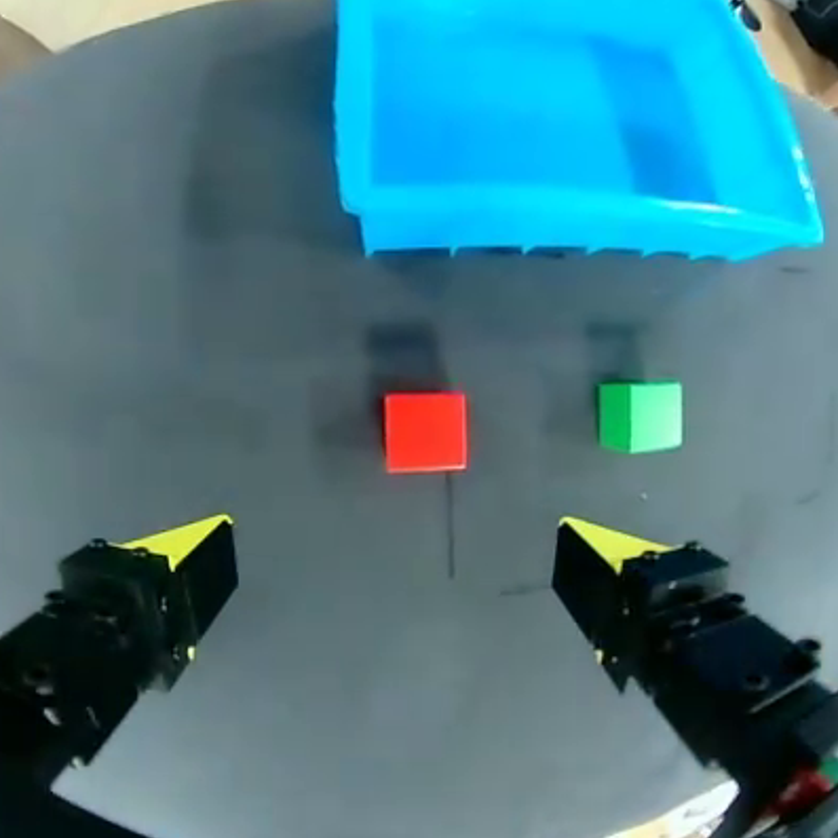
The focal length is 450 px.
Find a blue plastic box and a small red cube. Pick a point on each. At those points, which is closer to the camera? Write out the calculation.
Blue plastic box: pixel (545, 89), depth ≈ 19.7 cm
Small red cube: pixel (423, 421), depth ≈ 16.4 cm
Compare the depths: 16.4 < 19.7
Closer to the camera: small red cube
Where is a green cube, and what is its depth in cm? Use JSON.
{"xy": [638, 410], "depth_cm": 16.6}
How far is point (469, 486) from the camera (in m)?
0.190
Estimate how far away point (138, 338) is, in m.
0.189
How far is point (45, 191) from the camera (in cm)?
19.0
